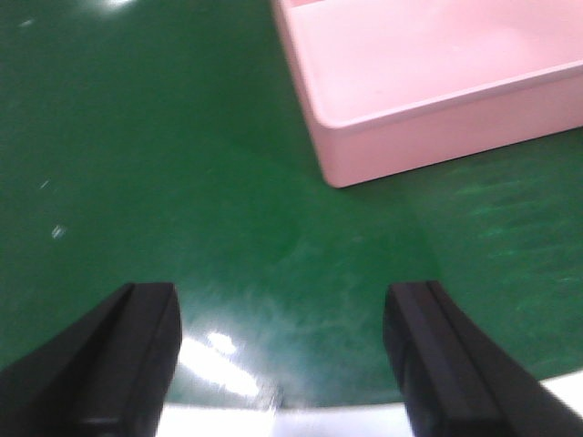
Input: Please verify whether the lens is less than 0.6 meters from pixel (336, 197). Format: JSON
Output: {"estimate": true}
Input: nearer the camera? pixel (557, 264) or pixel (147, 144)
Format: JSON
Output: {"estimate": "pixel (557, 264)"}
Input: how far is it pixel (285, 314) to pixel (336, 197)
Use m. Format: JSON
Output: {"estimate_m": 0.104}
